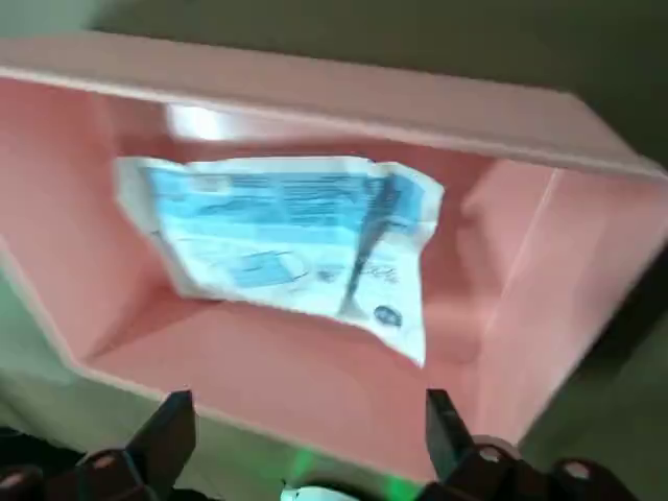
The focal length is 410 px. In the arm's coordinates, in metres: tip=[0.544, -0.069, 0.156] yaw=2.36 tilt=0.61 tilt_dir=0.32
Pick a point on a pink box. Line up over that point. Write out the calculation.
Pink box: pixel (553, 223)
Spot straight below the gripper: (381, 225)
Offset right in the picture ≈ 0.092 m
Offset up in the picture ≈ 0.019 m
Picture right, in the arm's axes = (cos(yaw), sin(yaw)) = (cos(2.36), sin(2.36)) = (-0.710, 0.704)
Picture up, in the arm's axes = (-sin(yaw), cos(yaw)) = (-0.704, -0.710)
Move = offset right · picture right + offset up · picture up = 0.092 · (-0.710, 0.704) + 0.019 · (-0.704, -0.710) = (-0.079, 0.051) m
Goal = tip + move = (0.544, -0.069) + (-0.079, 0.051) = (0.465, -0.018) m
Length of the move = √((-0.079)² + 0.051²) = 0.094 m
Lined up before moving (within 0.02 m)? 0.094 ≥ 0.02, so no
